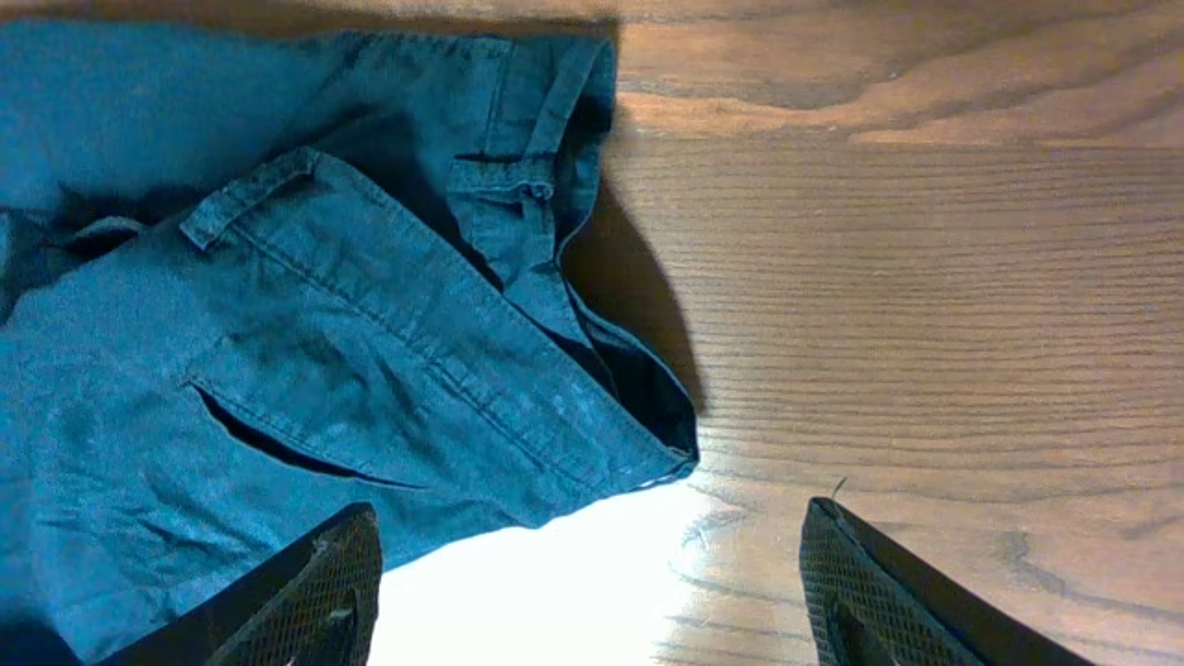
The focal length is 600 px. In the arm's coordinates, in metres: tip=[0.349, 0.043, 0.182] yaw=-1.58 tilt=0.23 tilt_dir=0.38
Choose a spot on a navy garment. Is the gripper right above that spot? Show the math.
Navy garment: pixel (306, 341)
Spot straight below the gripper: (623, 330)
Offset right in the picture ≈ -0.130 m
Offset up in the picture ≈ -0.003 m
Picture right, in the arm's axes = (cos(yaw), sin(yaw)) = (cos(-1.58), sin(-1.58)) = (-0.009, -1.000)
Picture up, in the arm's axes = (-sin(yaw), cos(yaw)) = (1.000, -0.009)
Move = offset right · picture right + offset up · picture up = -0.130 · (-0.009, -1.000) + (-0.003) · (1.000, -0.009) = (-0.002, 0.130) m
Target = tip + move = (0.349, 0.043) + (-0.002, 0.130) = (0.347, 0.173) m
Length of the move = √((-0.002)² + 0.130²) = 0.130 m
Lined up (within 0.02 m)? 0.130 ≥ 0.02, so no
